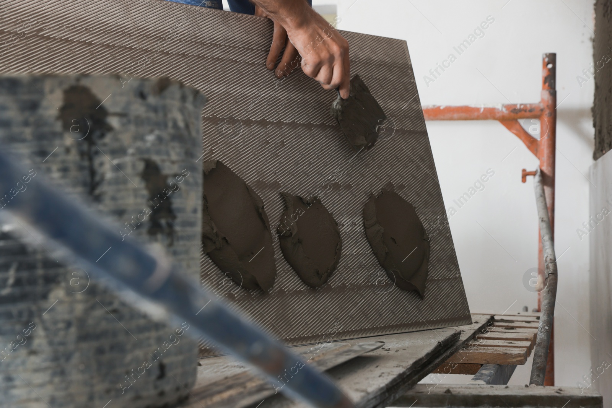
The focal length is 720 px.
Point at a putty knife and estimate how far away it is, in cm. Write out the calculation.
Location: (358, 115)
Edge pixels: (352, 77), (365, 149)
Span in pixels = sqrt((365 - 352)^2 + (149 - 77)^2) = 73 px
Real span ≈ 14.0 cm
Depth = focal length * real span / span in pixels = 720 * 14.0 / 73 = 138.1 cm
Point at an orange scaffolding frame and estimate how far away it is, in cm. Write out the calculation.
Location: (531, 143)
Edge pixels: (543, 55), (552, 383)
Span in pixels = sqrt((552 - 543)^2 + (383 - 55)^2) = 328 px
Real span ≈ 91.1 cm
Depth = focal length * real span / span in pixels = 720 * 91.1 / 328 = 200.0 cm
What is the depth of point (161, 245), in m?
0.819
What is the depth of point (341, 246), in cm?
130.4
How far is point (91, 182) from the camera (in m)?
0.792
